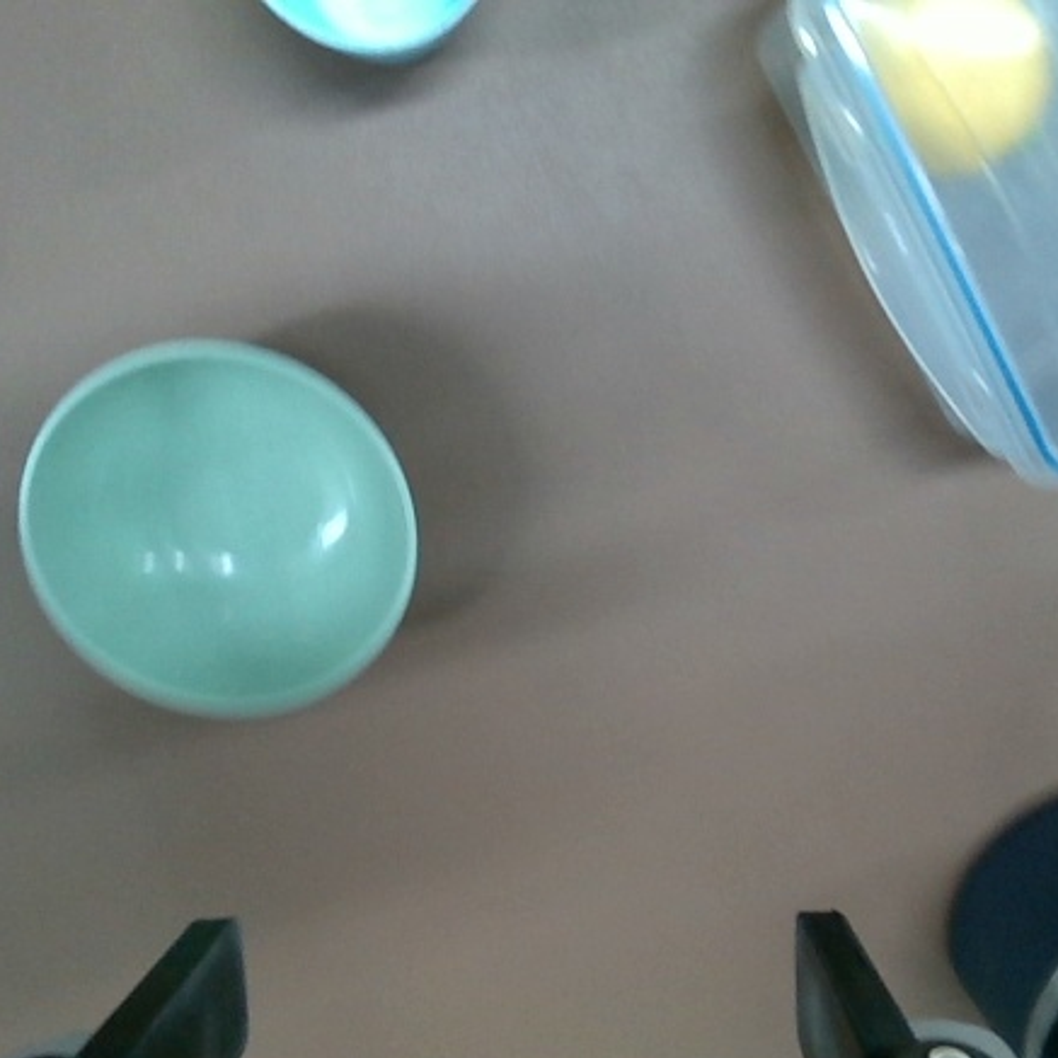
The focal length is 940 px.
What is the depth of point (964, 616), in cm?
43.8
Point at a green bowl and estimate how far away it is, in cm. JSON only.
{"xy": [221, 531], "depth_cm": 37.5}
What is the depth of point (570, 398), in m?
0.382
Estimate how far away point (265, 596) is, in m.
0.383
